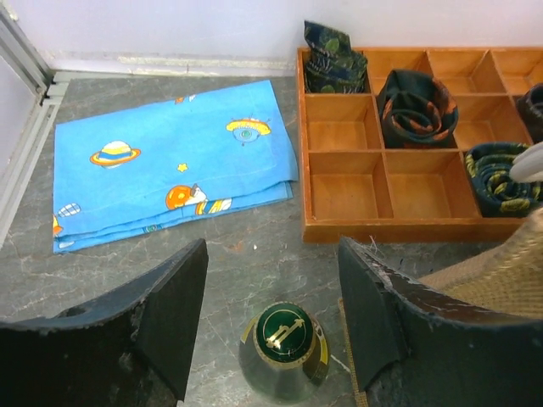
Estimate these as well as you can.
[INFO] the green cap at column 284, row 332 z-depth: 0.142 m
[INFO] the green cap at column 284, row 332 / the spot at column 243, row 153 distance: 0.289 m
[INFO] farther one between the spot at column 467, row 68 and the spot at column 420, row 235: The spot at column 467, row 68
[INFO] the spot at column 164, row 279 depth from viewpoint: 0.097 m
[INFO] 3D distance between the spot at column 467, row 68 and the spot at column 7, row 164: 0.628 m
